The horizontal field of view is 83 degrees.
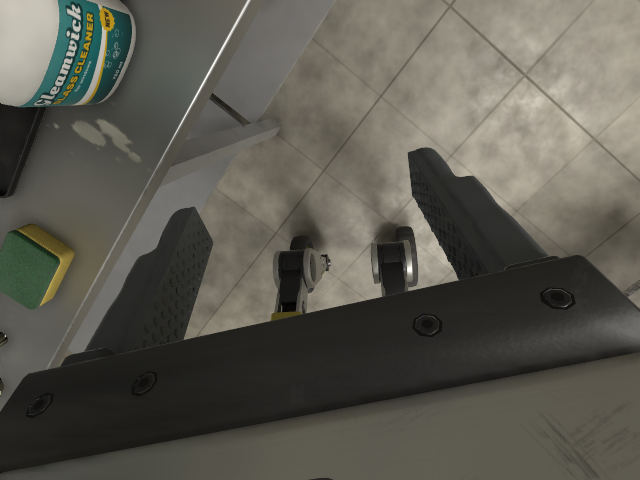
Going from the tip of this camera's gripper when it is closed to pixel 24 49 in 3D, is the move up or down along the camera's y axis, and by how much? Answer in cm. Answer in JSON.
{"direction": "up", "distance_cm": 11.8}

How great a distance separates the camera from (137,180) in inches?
16.16

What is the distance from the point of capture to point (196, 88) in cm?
36.5

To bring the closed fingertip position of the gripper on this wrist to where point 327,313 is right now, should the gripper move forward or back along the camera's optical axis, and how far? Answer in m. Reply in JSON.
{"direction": "back", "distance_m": 0.085}

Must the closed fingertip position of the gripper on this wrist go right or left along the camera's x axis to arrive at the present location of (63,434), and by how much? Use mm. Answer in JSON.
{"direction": "left", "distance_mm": 36}

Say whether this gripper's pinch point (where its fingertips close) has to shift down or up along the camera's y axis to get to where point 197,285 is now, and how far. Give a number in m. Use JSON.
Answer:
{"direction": "down", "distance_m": 0.034}

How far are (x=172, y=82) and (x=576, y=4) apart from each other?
46.84 inches

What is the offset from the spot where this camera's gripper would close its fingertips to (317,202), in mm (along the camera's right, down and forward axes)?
(-3, -120, 1161)

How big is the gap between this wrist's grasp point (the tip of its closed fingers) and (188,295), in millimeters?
59

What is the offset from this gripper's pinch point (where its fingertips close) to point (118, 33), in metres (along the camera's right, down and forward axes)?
(-0.175, -0.169, 0.172)

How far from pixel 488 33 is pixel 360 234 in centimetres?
73.7

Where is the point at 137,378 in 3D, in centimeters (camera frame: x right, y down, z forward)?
(-3.3, 2.5, 6.5)

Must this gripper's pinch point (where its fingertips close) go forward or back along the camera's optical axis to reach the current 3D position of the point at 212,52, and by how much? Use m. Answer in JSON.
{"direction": "forward", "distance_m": 0.199}

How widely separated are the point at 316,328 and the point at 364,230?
1.279 meters

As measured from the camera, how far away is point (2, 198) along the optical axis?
441 millimetres

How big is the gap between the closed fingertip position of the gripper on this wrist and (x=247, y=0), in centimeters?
27.8

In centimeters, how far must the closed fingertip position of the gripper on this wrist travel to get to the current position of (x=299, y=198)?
117.4

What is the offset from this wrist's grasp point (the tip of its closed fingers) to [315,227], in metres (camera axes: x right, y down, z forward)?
(-0.010, -0.030, 1.199)

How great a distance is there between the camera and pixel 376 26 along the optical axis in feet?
3.557

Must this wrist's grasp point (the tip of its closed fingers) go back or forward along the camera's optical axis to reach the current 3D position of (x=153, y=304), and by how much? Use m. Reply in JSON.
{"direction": "back", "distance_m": 0.046}
